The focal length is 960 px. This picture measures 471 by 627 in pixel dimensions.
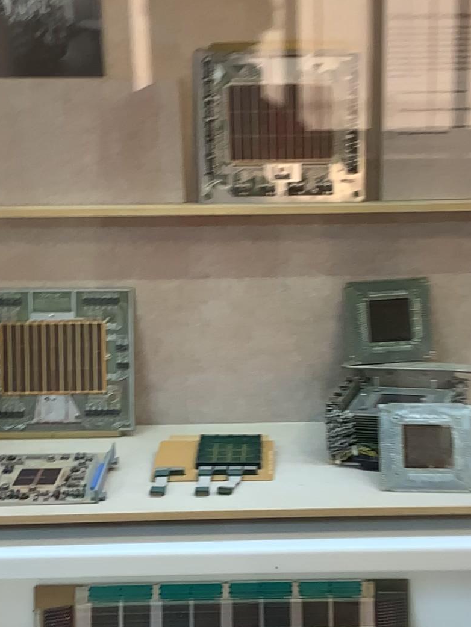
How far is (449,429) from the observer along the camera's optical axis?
1051mm

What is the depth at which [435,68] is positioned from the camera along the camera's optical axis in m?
1.16

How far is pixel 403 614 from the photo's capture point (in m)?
1.34

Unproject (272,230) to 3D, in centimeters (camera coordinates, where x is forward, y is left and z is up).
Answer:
(121, -5, 10)

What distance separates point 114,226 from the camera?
1217mm

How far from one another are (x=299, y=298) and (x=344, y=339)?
0.25 ft

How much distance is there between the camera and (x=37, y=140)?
119 centimetres

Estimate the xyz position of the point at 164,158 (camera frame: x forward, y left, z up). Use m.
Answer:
(1.21, 0.09, 0.19)

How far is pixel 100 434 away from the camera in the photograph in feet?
4.02

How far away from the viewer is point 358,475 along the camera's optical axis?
106 cm

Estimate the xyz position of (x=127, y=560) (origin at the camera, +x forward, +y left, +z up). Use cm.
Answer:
(98, 11, -25)

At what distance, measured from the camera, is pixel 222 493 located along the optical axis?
102 centimetres

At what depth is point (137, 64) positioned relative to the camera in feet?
3.86

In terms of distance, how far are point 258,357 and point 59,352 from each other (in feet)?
0.83
